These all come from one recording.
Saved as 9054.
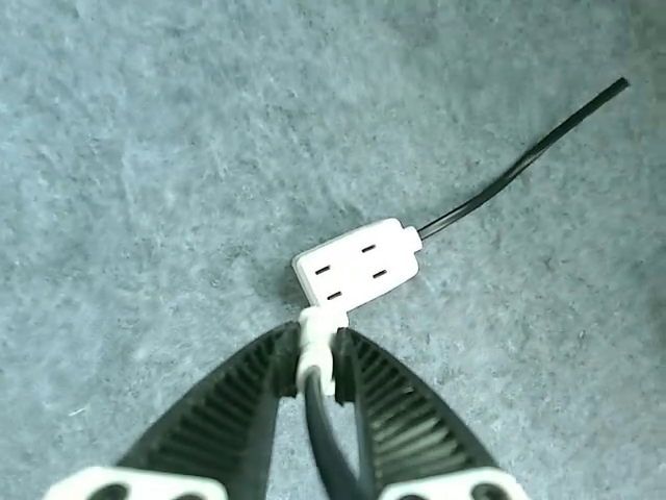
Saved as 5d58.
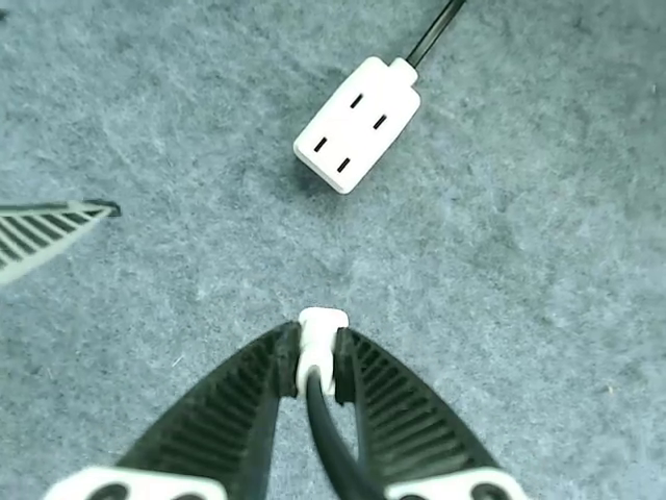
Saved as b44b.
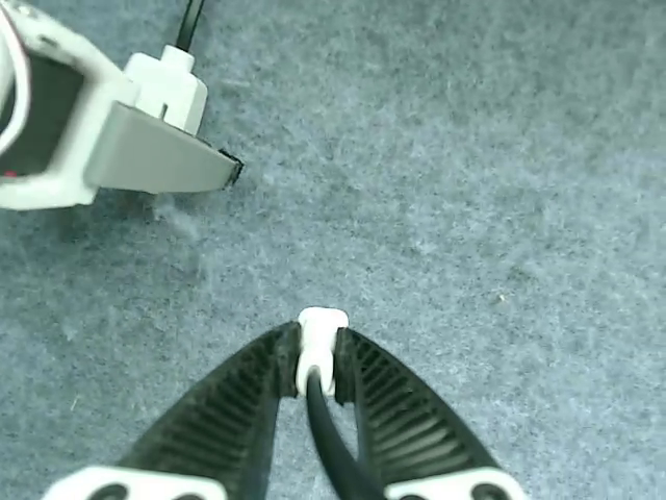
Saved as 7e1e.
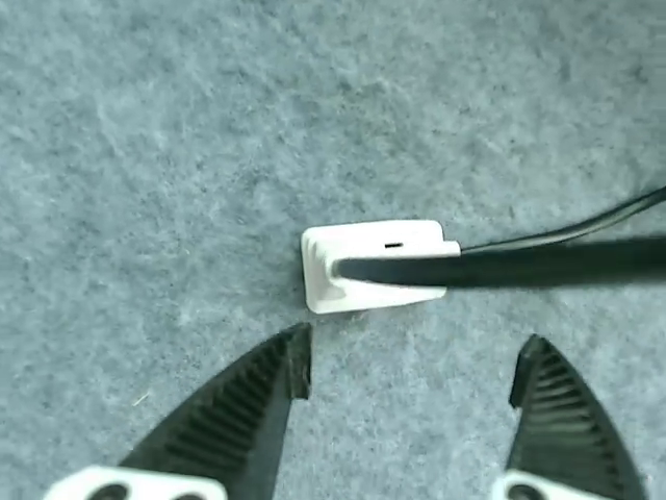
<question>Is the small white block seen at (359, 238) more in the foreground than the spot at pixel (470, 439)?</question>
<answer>yes</answer>
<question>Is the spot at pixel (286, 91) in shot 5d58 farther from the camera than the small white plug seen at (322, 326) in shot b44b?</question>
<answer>yes</answer>
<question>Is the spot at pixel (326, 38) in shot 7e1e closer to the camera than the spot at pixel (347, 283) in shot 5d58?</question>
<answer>yes</answer>
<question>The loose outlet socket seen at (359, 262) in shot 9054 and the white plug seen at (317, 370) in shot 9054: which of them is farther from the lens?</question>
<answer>the loose outlet socket</answer>
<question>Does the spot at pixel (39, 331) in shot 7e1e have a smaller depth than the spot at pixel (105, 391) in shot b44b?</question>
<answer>yes</answer>
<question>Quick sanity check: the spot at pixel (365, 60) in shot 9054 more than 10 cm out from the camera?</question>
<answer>yes</answer>
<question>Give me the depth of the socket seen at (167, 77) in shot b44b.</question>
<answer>18.1 cm</answer>
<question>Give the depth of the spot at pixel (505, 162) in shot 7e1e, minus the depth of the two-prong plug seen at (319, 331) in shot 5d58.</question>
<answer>4.9 cm</answer>
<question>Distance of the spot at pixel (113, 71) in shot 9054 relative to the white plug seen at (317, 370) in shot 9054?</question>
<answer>15.5 cm</answer>
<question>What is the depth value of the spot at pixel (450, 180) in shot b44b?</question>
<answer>20.7 cm</answer>
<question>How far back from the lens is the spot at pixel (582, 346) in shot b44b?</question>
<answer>21.6 cm</answer>
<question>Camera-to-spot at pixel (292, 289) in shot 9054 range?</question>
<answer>21.1 cm</answer>
